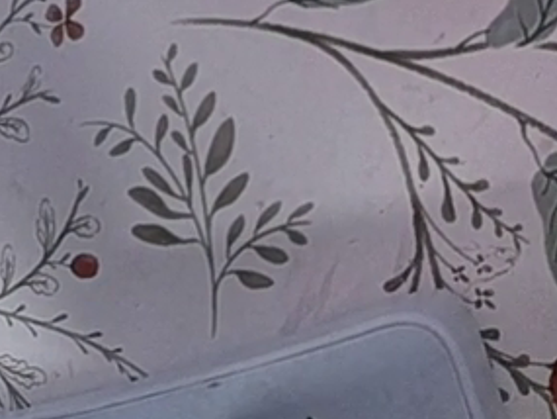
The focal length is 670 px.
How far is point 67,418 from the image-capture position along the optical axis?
111 mm

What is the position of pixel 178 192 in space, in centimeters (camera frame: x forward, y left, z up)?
(13.2, 2.0, 0.3)

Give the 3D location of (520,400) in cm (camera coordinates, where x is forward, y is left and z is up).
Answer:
(10.7, -4.2, -3.3)

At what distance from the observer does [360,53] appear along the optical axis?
0.377 feet

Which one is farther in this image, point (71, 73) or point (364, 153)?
point (71, 73)

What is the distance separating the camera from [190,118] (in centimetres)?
13.0

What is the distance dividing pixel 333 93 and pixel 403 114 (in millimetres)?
13

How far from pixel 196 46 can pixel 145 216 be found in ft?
0.119

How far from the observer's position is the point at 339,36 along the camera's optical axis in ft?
0.382

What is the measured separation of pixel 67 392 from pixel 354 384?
0.087 meters

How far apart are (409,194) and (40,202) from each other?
0.279 feet

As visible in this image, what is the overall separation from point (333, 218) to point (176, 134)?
0.036 meters

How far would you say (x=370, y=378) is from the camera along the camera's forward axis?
0.089 m

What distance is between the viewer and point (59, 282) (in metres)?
0.147

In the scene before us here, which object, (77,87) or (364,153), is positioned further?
(77,87)

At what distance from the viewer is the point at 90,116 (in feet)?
0.460

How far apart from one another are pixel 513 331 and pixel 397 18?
57 millimetres

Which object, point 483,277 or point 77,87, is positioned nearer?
point 483,277

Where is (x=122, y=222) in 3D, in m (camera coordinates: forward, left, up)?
(0.138, 0.033, -0.003)

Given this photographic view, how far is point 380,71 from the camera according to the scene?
0.114 meters

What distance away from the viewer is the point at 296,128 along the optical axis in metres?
0.121
